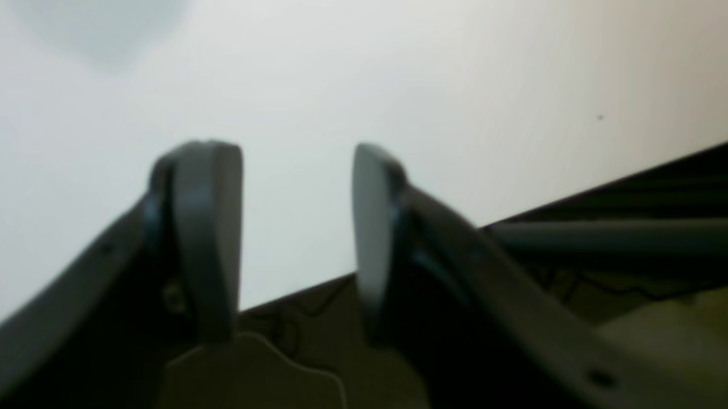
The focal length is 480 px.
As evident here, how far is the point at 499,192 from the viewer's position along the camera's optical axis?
232 mm

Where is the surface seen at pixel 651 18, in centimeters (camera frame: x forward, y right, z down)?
(28.0, 15.0, -9.8)

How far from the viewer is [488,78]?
9.13 inches

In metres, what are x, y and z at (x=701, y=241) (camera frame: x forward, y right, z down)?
(0.154, 0.096, 0.011)

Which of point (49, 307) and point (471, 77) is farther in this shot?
point (471, 77)

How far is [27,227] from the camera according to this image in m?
0.15

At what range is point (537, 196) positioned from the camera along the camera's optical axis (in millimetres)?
241

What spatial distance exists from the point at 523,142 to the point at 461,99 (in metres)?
0.04

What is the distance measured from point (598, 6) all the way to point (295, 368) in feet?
2.78

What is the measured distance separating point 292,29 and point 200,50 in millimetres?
38

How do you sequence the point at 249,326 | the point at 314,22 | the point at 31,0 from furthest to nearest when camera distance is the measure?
the point at 249,326, the point at 314,22, the point at 31,0

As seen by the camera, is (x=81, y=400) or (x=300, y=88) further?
(x=300, y=88)

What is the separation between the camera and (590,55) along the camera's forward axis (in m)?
0.26

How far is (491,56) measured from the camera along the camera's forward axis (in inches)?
9.18

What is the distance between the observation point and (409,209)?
9.1 centimetres

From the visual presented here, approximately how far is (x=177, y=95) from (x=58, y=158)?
1.87 inches

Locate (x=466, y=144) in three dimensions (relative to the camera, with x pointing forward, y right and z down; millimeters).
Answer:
(226, 45, -27)

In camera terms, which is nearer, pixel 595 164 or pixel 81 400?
pixel 81 400

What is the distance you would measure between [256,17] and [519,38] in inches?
4.99

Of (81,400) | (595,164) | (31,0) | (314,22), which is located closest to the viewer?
(81,400)

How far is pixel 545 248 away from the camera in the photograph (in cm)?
19.7

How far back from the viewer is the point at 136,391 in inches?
3.01

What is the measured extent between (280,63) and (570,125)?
14.7 cm
